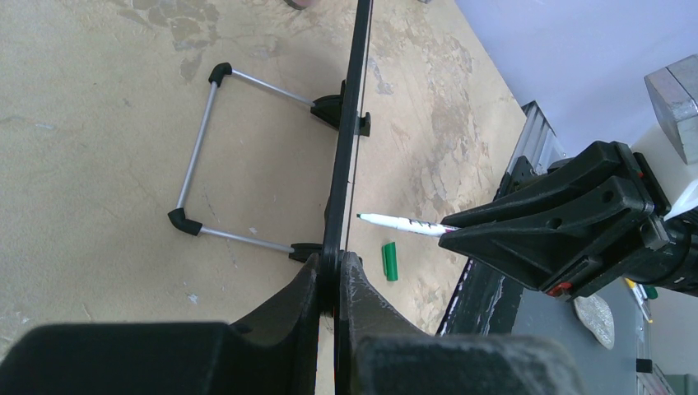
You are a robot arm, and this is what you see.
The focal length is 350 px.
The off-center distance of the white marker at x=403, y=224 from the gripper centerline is 46 mm right.
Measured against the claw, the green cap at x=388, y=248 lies right.
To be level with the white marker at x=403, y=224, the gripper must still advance 88 mm.
